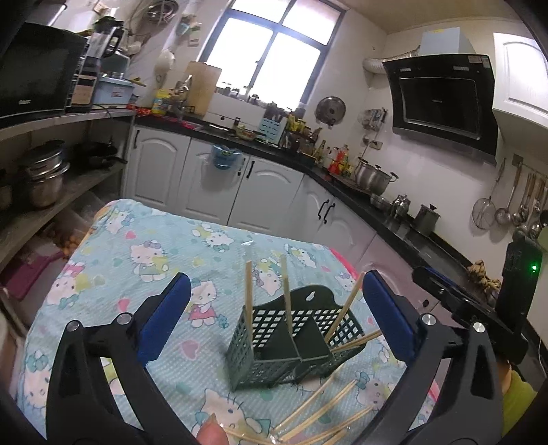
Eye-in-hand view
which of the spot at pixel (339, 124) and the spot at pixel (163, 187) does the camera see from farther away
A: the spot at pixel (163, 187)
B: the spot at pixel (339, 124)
B: the spot at pixel (339, 124)
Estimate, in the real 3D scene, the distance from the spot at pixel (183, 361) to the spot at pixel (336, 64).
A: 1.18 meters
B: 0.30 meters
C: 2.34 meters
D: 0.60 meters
C: 2.34 meters
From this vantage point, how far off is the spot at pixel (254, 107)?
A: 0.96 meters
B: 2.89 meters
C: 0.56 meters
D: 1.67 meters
D: 1.67 meters
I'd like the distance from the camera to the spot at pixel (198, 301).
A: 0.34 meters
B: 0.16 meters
A: 0.34 meters
